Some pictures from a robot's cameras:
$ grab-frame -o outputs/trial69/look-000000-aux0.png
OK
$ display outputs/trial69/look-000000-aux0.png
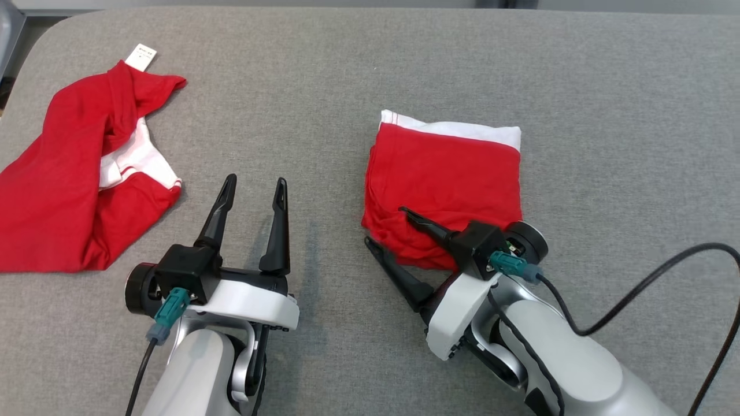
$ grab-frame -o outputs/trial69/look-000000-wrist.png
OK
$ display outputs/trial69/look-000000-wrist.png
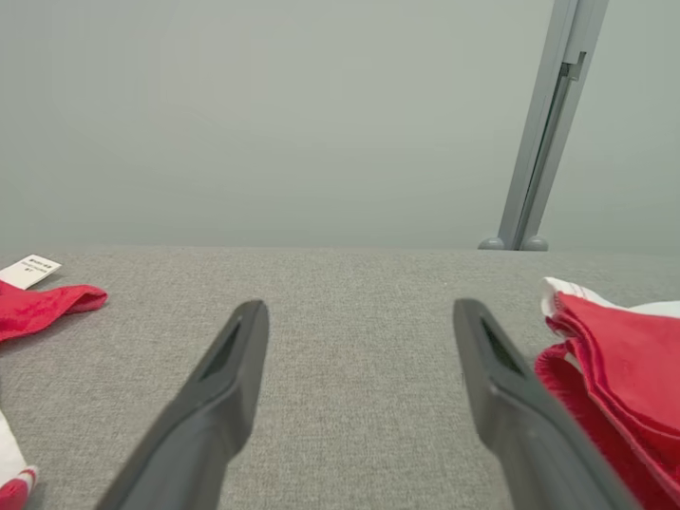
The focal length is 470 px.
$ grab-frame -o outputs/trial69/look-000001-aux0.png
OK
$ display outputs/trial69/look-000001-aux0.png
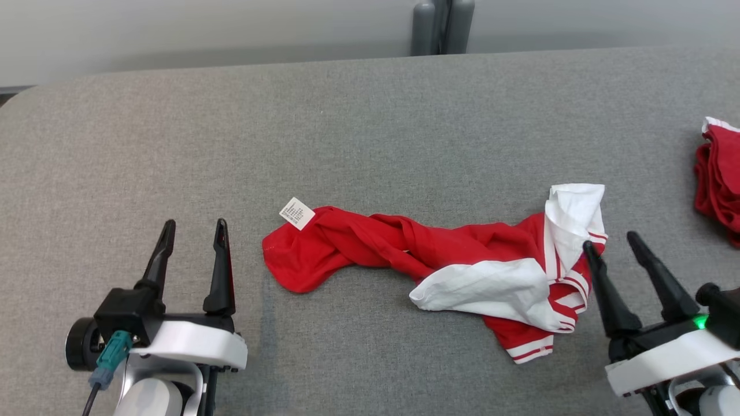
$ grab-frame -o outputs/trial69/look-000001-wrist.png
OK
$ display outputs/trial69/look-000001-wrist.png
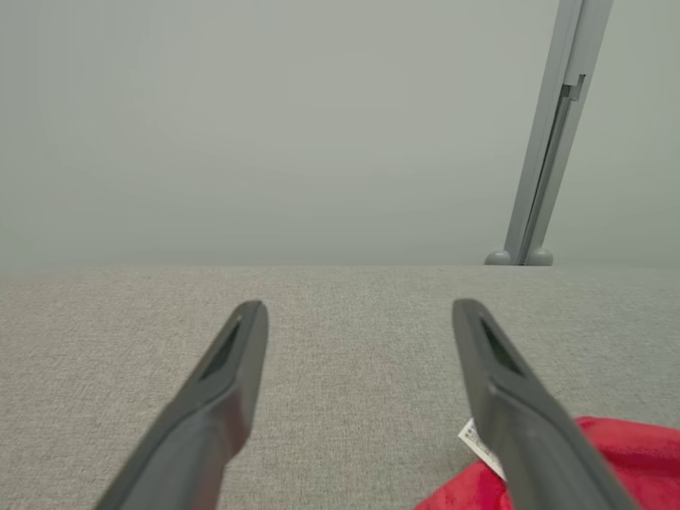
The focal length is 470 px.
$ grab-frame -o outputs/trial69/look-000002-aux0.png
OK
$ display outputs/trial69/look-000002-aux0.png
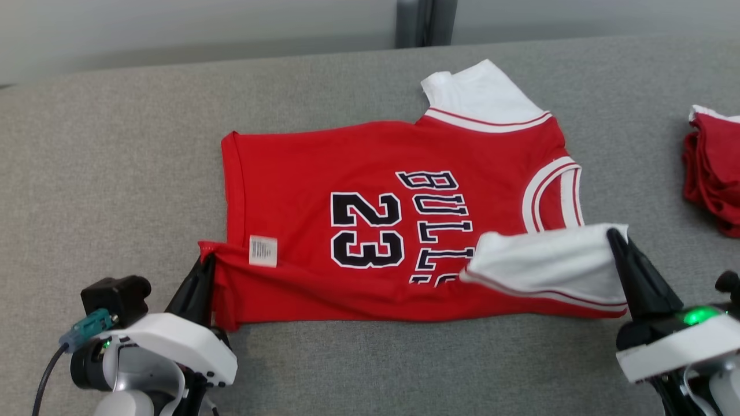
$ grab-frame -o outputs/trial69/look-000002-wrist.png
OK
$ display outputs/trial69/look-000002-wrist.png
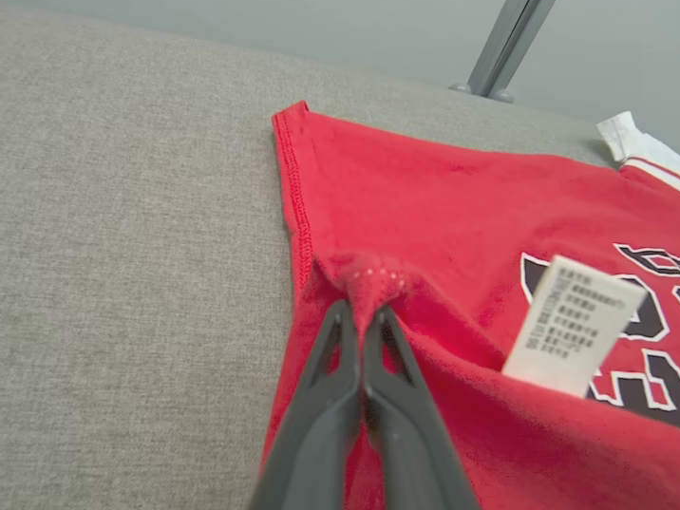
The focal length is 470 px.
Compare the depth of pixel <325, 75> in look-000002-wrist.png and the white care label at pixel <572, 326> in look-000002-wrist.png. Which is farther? pixel <325, 75> in look-000002-wrist.png
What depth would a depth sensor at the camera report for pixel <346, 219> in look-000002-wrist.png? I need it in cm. 23.6 cm
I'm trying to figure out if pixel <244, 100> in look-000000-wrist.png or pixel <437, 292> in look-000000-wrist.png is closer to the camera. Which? pixel <437, 292> in look-000000-wrist.png
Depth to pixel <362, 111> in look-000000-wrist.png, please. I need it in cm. 60.6 cm
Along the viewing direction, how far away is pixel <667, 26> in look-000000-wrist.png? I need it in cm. 56.7 cm
